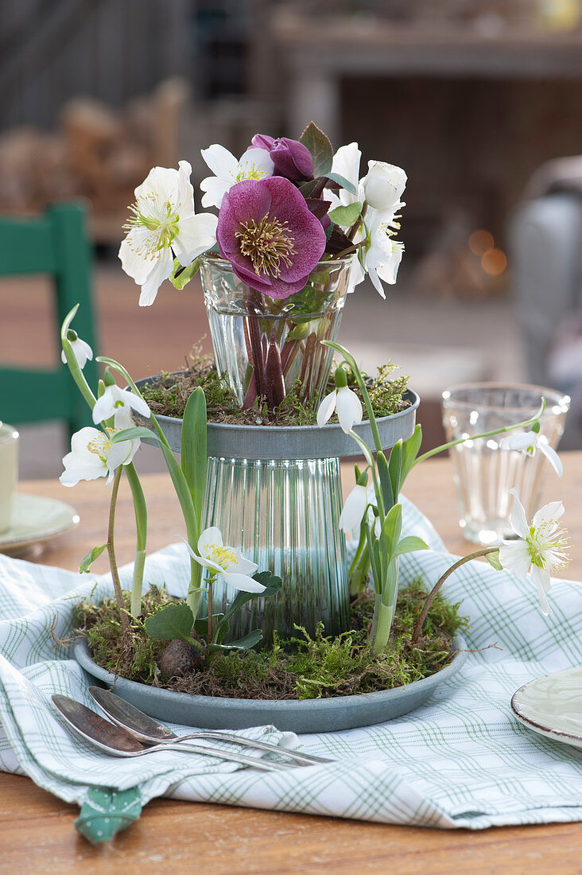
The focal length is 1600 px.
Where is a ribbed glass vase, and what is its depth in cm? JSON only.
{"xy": [281, 539], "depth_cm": 97.4}
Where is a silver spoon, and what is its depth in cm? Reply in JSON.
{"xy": [131, 746], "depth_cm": 91.5}
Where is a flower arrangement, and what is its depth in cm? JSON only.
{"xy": [276, 324], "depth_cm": 94.7}
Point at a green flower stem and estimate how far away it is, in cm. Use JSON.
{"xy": [179, 489], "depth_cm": 93.8}
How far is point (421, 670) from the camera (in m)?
0.983
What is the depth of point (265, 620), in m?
0.983
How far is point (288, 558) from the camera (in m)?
0.979
